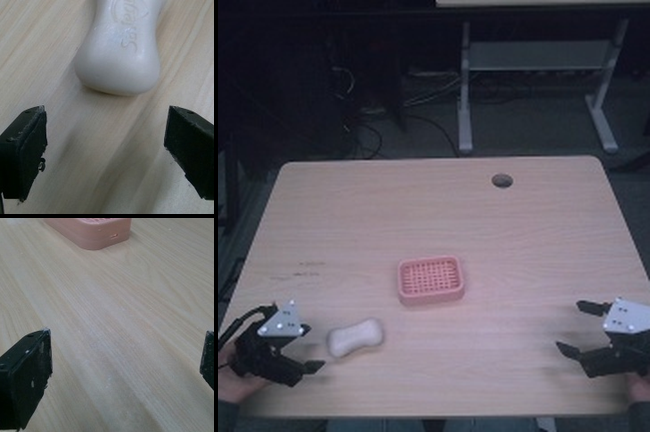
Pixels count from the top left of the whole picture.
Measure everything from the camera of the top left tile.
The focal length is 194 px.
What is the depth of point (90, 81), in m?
0.116
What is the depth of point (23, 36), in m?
0.151
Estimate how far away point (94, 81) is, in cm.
11.5
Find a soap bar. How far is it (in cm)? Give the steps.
Pixel: (119, 49)
Edges: (83, 43), (157, 48)
Apparent size = √((157 - 83)² + (48 - 43)²) = 74 px
Physical size ≈ 4.4 cm
Depth = focal length · physical size / apparent size = 194 · 4.4 / 74 = 11.5 cm
